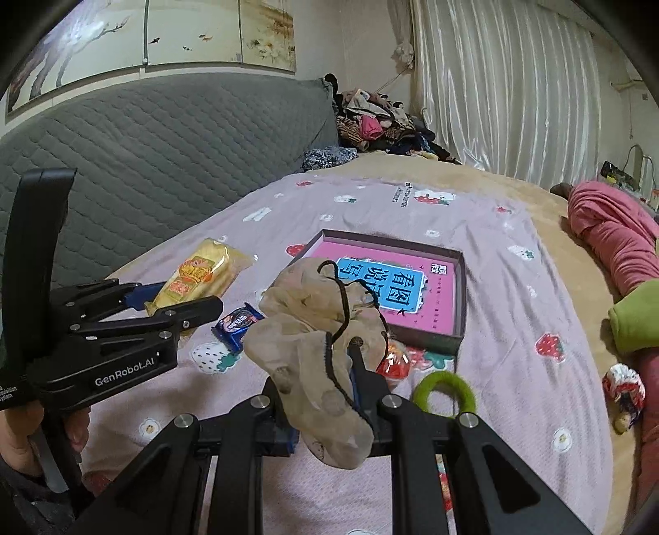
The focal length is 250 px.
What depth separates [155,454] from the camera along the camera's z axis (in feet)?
0.151

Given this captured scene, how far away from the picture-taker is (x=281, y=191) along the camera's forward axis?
2.755ft

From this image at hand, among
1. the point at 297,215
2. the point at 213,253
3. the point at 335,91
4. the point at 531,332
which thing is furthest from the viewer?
the point at 335,91

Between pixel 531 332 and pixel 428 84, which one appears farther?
pixel 428 84

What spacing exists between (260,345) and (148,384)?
1.033ft

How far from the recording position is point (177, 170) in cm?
65.8

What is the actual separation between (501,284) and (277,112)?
4.021 ft

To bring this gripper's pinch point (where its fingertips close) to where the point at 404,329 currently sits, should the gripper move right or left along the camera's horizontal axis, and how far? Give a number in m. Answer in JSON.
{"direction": "right", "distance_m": 0.101}

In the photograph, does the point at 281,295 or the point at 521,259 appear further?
the point at 521,259

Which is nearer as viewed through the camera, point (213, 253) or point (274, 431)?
point (274, 431)

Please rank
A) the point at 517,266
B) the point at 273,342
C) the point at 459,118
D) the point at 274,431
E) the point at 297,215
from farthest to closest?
the point at 459,118, the point at 297,215, the point at 517,266, the point at 273,342, the point at 274,431

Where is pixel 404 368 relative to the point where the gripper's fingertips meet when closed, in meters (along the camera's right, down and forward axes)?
(0.079, 0.048, 0.117)

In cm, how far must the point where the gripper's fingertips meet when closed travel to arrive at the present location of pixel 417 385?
19.3

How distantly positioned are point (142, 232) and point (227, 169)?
16.68 inches

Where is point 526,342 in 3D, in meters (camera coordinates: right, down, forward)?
(0.301, 0.082, 0.289)

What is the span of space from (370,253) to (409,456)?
1.583 ft

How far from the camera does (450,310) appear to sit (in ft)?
1.213

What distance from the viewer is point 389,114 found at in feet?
5.323

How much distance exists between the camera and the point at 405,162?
4.257 ft

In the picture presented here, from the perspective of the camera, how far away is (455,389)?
0.249 meters

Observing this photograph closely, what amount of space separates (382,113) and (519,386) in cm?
202.7

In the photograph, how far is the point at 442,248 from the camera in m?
0.463

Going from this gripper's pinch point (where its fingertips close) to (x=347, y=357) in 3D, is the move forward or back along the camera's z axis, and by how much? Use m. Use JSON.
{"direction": "back", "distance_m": 0.040}

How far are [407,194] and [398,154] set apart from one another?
1.091m

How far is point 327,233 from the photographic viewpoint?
55.1 cm

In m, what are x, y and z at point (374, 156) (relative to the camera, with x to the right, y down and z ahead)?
(0.306, -0.851, 1.462)

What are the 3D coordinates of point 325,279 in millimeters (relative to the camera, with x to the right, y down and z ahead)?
(-1, -4, 114)
